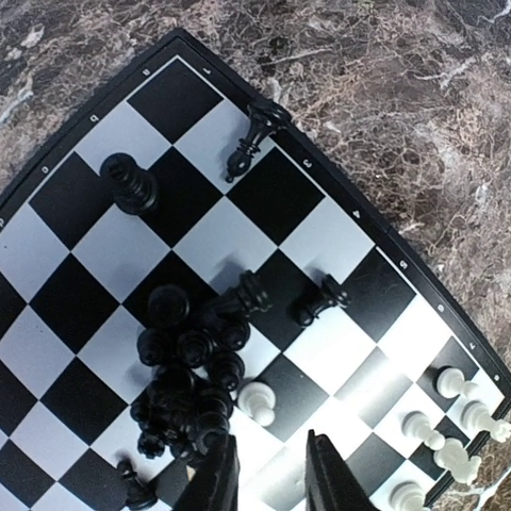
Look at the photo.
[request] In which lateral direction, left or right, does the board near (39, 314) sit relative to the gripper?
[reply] Hmm, left.
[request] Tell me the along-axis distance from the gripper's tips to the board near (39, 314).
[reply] 0.053 meters forward.
